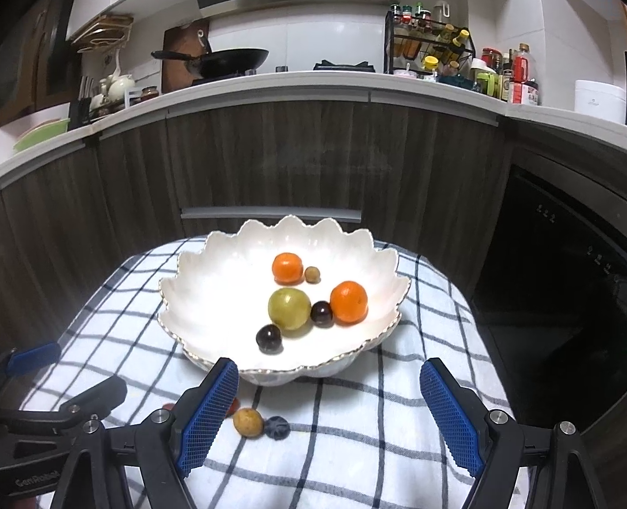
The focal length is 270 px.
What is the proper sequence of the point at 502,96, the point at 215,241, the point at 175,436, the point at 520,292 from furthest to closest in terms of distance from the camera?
the point at 502,96, the point at 520,292, the point at 215,241, the point at 175,436

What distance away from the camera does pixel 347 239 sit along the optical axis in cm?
38.9

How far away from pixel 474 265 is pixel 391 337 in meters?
0.63

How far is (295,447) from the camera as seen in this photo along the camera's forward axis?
7.30 inches

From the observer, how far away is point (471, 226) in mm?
712

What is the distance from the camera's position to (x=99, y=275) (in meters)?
0.84

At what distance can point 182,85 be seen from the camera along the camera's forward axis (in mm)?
1062

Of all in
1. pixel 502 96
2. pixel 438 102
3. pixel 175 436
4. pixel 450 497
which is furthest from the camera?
pixel 502 96

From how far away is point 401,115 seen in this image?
0.60 meters

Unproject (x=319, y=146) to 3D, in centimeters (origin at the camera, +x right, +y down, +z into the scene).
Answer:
(1.3, -28.6, 67.6)

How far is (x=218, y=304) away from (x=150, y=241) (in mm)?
767

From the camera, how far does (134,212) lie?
84.8 centimetres

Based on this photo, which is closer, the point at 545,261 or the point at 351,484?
the point at 351,484

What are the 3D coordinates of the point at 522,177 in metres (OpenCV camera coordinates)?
(0.507, -0.210, 0.508)

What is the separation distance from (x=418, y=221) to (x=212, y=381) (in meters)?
0.74

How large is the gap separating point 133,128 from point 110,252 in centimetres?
51.6

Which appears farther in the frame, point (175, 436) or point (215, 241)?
point (215, 241)

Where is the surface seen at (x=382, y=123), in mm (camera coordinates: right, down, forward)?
(168, -338, 618)

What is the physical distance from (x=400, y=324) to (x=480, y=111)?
0.62 m

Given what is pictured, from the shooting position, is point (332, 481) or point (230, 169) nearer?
point (332, 481)

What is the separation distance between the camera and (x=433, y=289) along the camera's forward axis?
1.171 ft

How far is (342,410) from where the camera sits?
0.21 metres

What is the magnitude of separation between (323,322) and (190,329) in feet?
0.49
